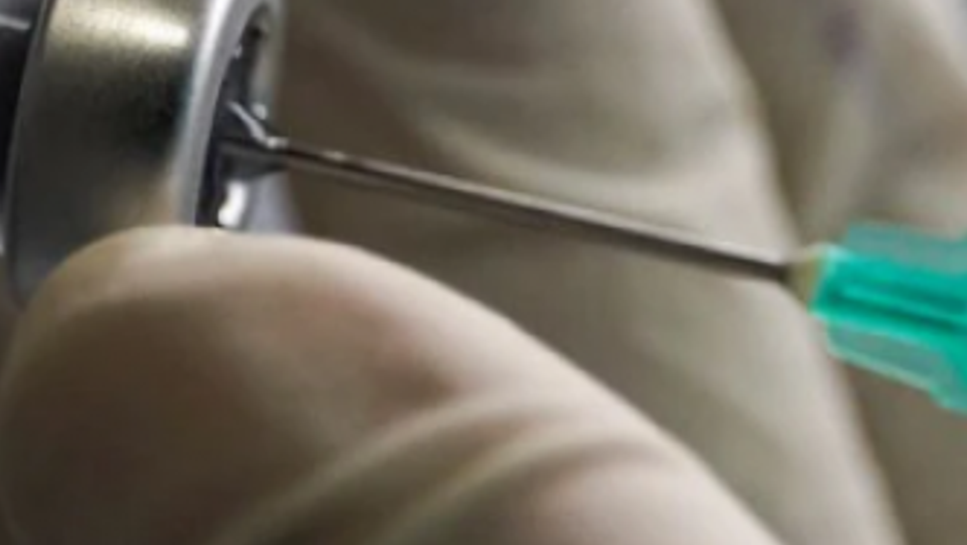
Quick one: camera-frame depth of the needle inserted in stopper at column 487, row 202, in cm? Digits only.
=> 10.0
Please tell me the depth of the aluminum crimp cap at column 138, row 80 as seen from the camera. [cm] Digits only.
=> 9.3
